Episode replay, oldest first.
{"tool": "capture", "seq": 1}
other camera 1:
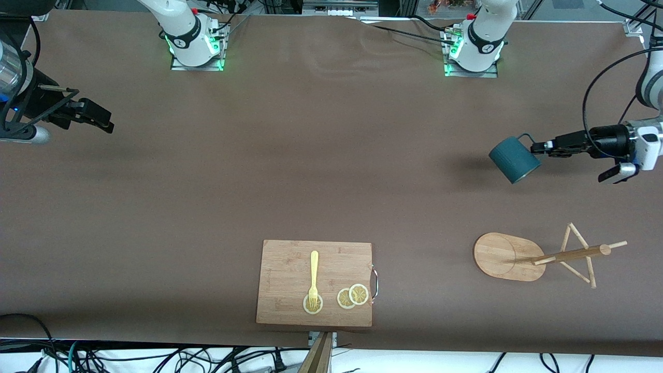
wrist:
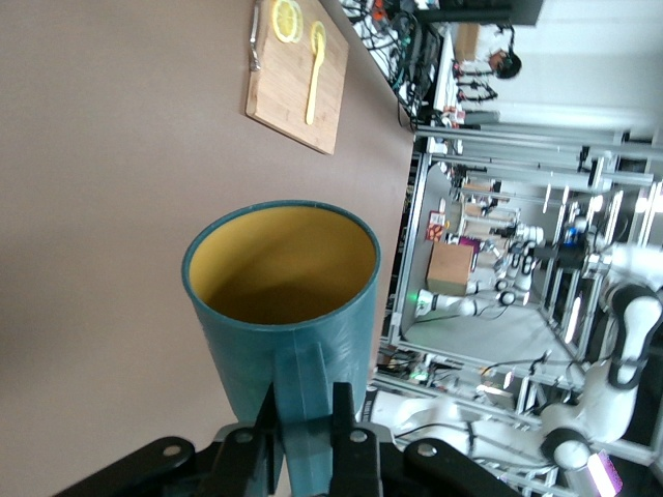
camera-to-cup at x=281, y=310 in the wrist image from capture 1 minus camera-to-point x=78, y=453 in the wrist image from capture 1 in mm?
approximately -179 millimeters
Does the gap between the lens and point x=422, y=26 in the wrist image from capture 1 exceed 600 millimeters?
yes
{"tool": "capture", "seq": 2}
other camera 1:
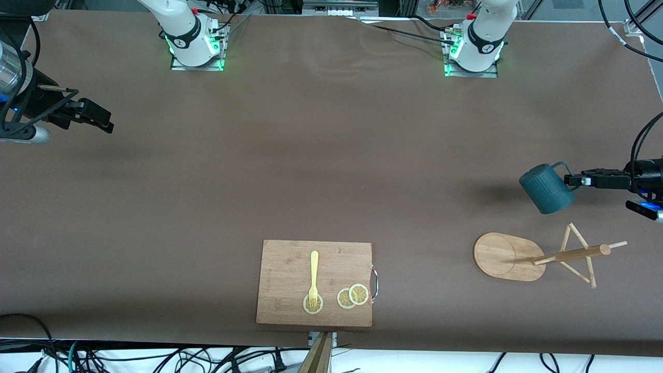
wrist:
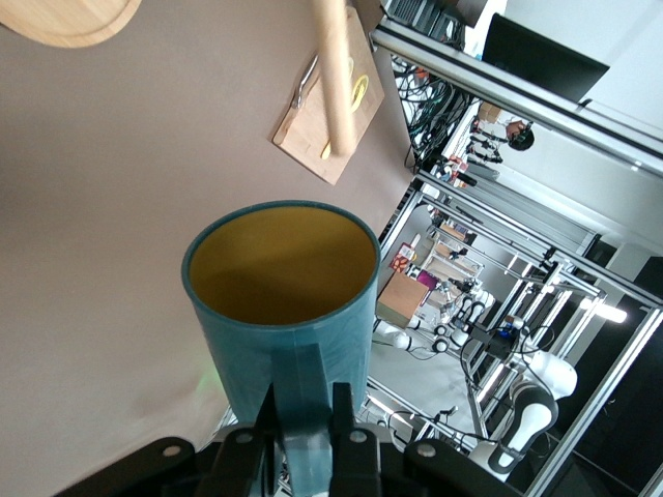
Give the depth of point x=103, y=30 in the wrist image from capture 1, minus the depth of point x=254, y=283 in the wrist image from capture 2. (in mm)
146 millimeters
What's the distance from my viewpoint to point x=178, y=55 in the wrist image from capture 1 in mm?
approximately 446 millimeters
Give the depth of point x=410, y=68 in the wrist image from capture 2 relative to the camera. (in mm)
approximately 987 millimeters
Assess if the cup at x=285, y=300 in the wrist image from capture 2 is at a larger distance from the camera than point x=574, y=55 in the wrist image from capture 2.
no
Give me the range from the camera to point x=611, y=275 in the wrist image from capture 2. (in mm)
approximately 1675 millimeters
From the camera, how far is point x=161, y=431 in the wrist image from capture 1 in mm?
approximately 530 millimeters
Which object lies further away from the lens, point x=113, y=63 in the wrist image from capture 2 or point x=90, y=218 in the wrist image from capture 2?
point x=90, y=218 in the wrist image from capture 2
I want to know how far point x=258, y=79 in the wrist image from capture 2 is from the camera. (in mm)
approximately 525 millimeters
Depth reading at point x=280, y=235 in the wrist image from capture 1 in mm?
approximately 204 millimeters
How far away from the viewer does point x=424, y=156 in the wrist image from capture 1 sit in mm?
approximately 2290 millimeters
